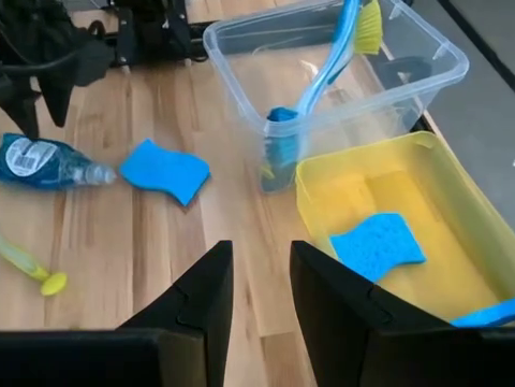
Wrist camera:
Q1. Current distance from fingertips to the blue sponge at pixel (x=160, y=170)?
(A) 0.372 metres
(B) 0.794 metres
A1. (A)

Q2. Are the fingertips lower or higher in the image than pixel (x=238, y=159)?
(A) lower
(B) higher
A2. (A)

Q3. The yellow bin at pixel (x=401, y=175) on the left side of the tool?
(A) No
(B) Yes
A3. (A)

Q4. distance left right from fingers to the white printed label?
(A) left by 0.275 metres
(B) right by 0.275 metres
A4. (A)

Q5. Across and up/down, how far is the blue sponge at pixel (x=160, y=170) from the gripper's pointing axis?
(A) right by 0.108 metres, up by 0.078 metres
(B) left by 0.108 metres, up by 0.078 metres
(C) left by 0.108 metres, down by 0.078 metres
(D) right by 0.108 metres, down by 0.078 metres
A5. (C)

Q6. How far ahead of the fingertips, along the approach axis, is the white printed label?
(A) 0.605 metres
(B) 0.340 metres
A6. (B)

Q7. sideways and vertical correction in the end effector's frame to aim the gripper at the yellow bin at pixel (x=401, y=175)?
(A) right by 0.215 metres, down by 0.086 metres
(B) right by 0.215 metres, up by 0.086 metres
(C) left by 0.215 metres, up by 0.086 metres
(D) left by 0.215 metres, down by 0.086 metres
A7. (A)

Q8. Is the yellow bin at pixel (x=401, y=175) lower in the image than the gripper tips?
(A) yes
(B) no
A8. (B)

